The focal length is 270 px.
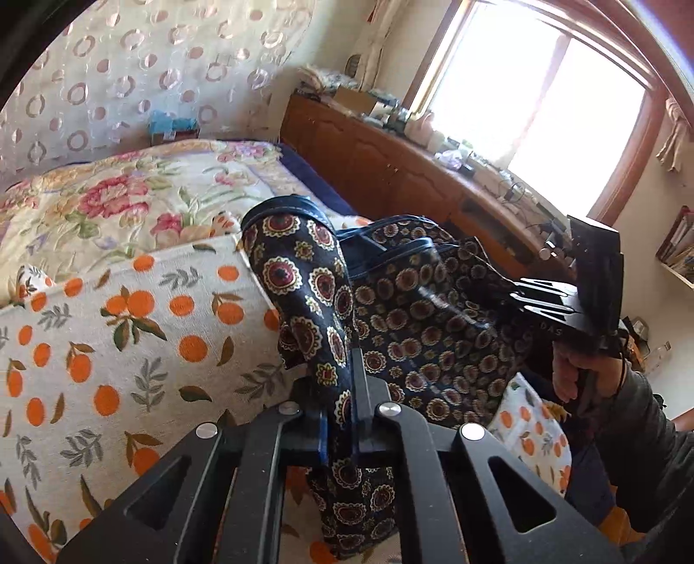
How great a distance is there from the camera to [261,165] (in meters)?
1.092

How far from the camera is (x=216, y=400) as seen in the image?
0.155 metres

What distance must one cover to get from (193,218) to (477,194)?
123.4 centimetres

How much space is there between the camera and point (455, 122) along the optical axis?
1481 millimetres

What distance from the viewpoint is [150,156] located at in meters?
0.835

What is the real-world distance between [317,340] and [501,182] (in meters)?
1.707

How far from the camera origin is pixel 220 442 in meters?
0.063

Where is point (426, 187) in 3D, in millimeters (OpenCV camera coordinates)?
(463, -571, 1321)

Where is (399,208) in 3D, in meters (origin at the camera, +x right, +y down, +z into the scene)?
(0.338, -0.485, 1.477)

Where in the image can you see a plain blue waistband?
(296, 208)

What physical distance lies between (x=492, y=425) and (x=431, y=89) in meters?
2.128

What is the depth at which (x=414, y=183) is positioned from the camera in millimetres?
1362

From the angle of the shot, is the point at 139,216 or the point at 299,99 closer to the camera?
the point at 139,216

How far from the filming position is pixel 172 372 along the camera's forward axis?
154 millimetres

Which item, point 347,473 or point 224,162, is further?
point 224,162

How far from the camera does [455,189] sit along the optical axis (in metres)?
1.215

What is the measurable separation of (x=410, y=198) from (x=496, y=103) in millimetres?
1015

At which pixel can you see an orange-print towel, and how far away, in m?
(129,329), 0.157 m

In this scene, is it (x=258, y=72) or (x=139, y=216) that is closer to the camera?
(x=139, y=216)
